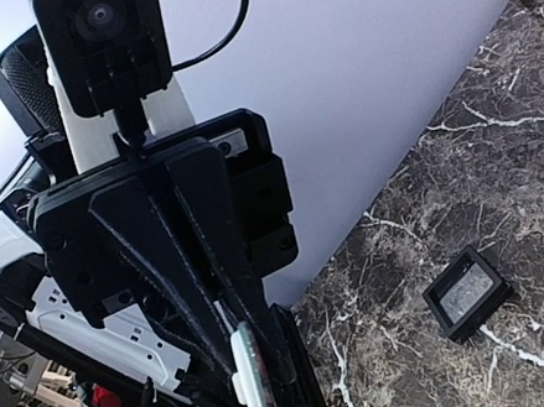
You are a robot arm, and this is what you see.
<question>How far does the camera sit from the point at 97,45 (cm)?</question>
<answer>11.1 cm.</answer>
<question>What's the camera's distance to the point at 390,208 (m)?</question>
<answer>0.571 m.</answer>
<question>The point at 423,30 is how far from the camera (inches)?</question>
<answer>24.3 in.</answer>
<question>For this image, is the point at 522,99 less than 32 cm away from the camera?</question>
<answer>No.</answer>
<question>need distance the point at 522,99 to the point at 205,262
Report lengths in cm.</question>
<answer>46.8 cm.</answer>
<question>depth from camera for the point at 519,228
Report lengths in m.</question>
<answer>0.350 m.</answer>
